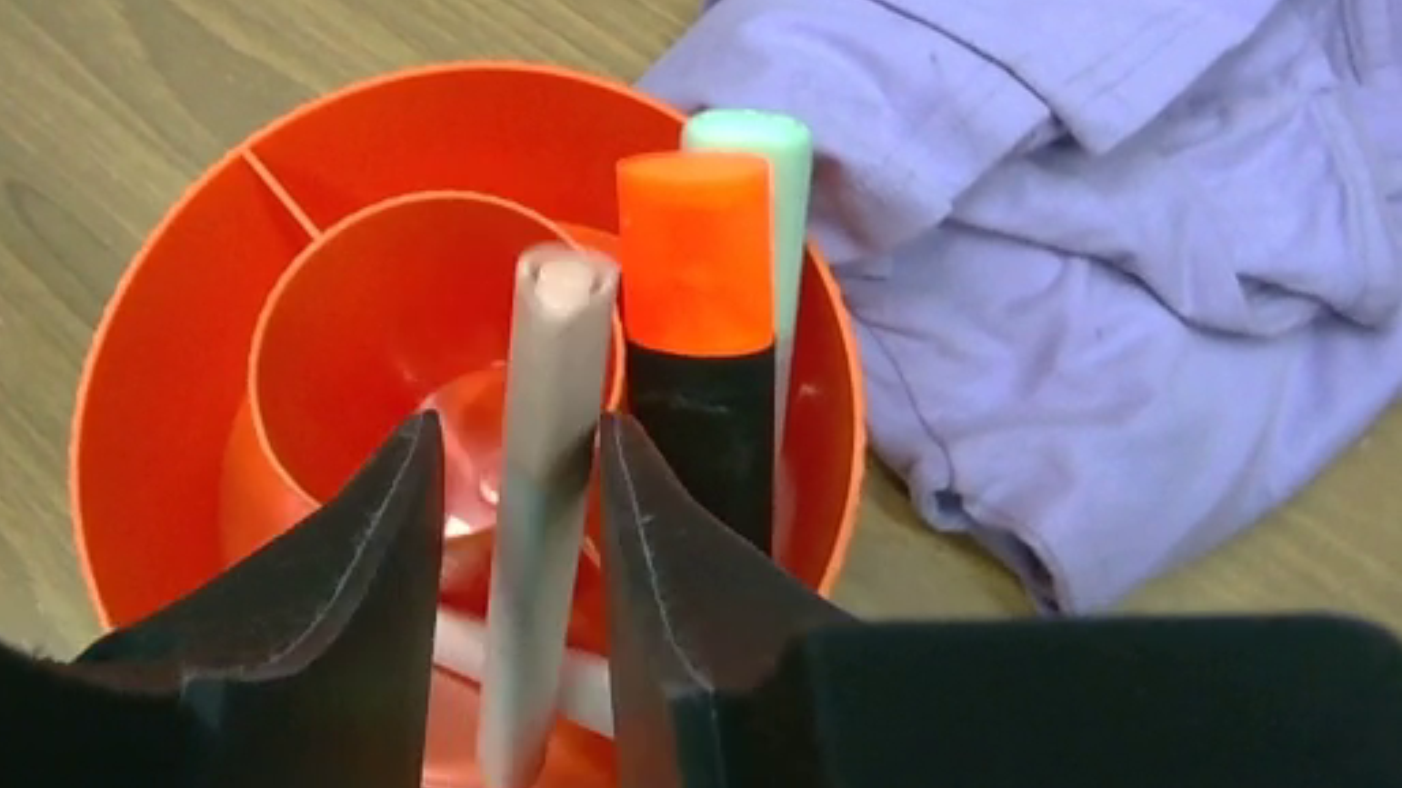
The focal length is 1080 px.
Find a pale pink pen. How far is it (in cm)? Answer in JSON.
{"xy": [565, 287], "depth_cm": 13.2}
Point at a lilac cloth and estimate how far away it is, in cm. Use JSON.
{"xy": [1097, 55], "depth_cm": 27.4}
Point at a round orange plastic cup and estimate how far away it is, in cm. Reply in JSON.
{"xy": [535, 137], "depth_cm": 23.8}
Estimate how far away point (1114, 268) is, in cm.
27.4
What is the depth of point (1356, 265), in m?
0.265
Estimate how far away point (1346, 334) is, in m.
0.273
